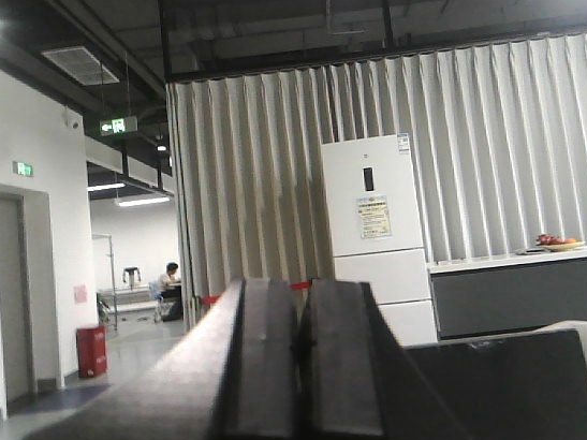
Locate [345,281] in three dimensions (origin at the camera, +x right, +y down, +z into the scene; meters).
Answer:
(0.011, 0.013, 0.108)

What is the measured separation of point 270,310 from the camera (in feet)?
0.323

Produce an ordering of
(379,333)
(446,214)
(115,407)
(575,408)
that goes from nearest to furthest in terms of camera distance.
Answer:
(115,407) → (379,333) → (575,408) → (446,214)

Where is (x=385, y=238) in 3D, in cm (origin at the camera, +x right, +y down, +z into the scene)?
(60.7, 12.3, 345.9)

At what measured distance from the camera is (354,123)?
4.294 metres

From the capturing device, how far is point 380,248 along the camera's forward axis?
346.1 centimetres

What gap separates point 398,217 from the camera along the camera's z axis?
345.5 centimetres

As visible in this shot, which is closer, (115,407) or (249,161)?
(115,407)

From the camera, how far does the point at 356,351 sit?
87 millimetres

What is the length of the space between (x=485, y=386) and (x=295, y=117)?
3.669m

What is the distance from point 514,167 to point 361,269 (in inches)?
64.74

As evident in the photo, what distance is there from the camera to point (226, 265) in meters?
4.350

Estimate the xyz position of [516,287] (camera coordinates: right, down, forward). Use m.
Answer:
(1.494, 0.447, 3.542)

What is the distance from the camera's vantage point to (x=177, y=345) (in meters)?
0.085

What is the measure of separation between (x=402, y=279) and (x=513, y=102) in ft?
6.020

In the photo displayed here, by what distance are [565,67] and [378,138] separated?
72.25 inches

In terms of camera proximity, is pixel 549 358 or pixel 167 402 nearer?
pixel 167 402

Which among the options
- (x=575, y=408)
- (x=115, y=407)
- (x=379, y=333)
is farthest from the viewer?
(x=575, y=408)

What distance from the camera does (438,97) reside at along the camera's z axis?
423.3 centimetres

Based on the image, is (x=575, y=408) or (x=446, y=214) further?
(x=446, y=214)

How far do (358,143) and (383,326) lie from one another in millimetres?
3480

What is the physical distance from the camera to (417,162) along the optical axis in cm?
422.4

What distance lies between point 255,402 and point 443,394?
2.805ft
